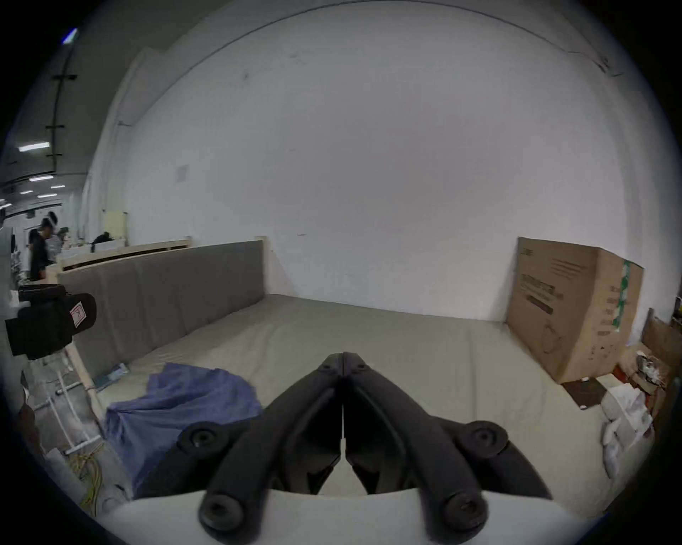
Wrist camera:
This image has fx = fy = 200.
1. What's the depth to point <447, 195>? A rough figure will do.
0.90 m
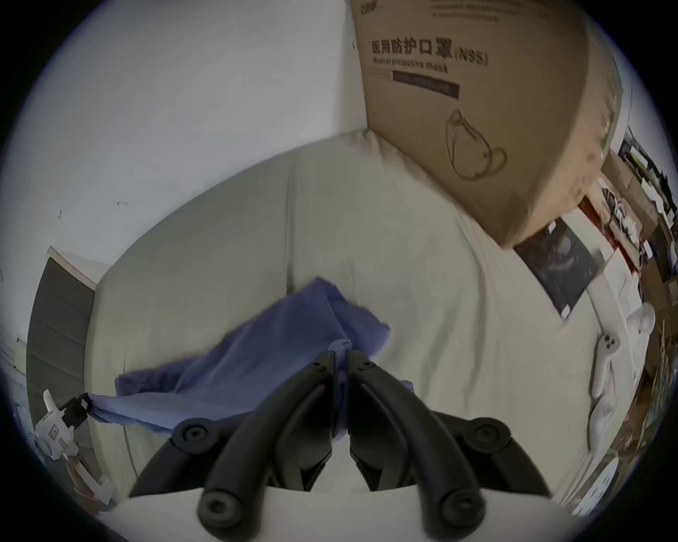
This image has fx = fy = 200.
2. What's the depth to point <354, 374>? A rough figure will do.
0.08 m
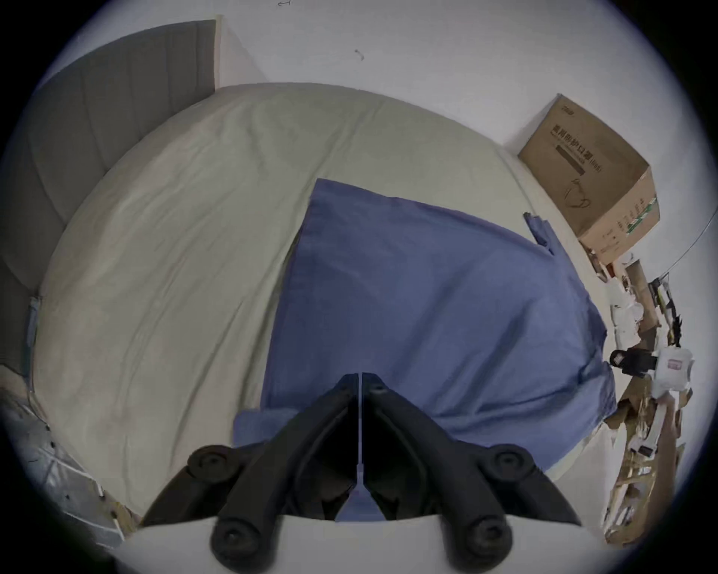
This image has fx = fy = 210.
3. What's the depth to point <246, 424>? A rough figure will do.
0.12 m
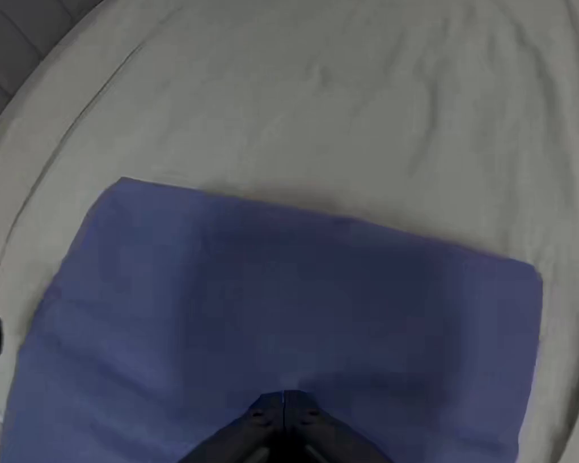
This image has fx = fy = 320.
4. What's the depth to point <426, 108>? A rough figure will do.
0.18 m
